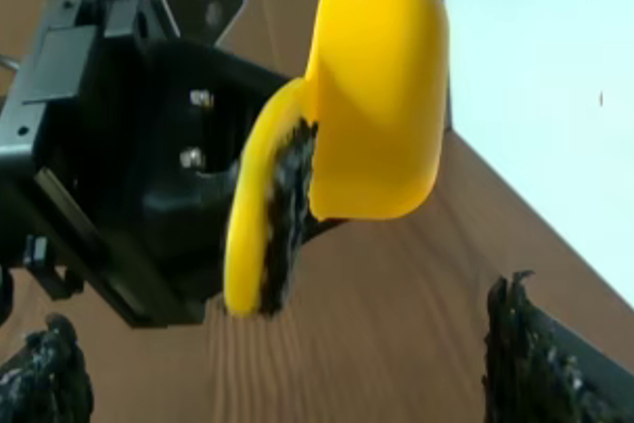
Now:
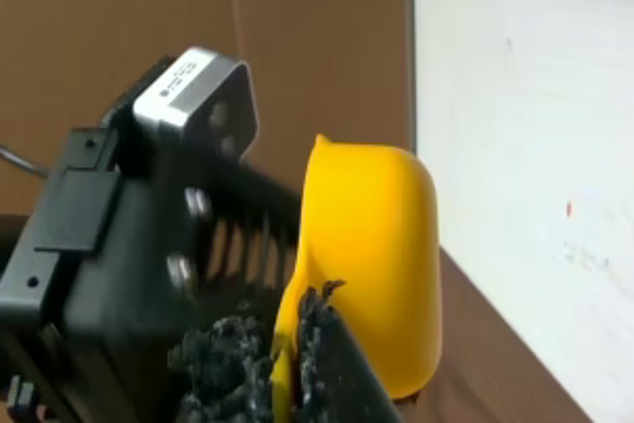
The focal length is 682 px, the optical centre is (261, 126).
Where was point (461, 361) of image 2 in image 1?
[498, 260]
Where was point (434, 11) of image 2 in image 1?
out of view
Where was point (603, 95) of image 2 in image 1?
out of view
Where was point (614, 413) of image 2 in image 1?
out of view
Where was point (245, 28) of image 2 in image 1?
out of view
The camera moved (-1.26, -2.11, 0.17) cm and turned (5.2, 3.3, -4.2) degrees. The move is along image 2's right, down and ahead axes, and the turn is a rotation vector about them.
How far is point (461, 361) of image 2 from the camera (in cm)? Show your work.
Same point in image 1: (498, 260)
Lens distortion: small
With the camera's turn undone = (498, 260) rotated by (-5.2, -3.3, 4.2) degrees = (447, 338)
Parallax in y = 338 - 361 = -23 px
Pixels from centre = 338 - 126 = 212 px
Depth = (focal length * move down - pixels from centre * move ahead) / parallax = (682 * (-2.11) - 212 * 0.17) / (-23) = (-1439.02 - 36.04) / (-23) = -1475.06 / (-23) = 64.1 cm
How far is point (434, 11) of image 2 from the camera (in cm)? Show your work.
Same point in image 1: out of view, so can't triangulate
Depth: about 79.7 cm
